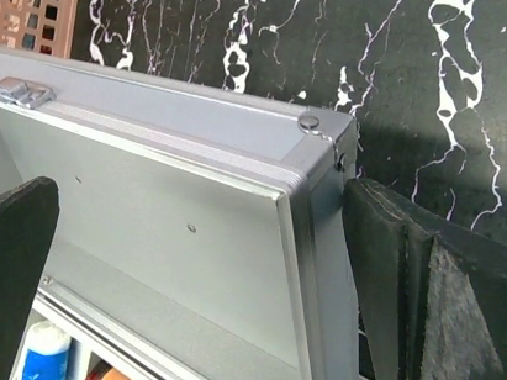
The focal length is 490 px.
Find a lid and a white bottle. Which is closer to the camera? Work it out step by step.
Lid: at (181, 252), depth ≈ 24.7 cm
White bottle: at (42, 375), depth ≈ 33.4 cm
Compare the depths: 24.7 < 33.4
Closer: lid
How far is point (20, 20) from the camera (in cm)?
46.2
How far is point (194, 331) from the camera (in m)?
0.266
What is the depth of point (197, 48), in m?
0.410
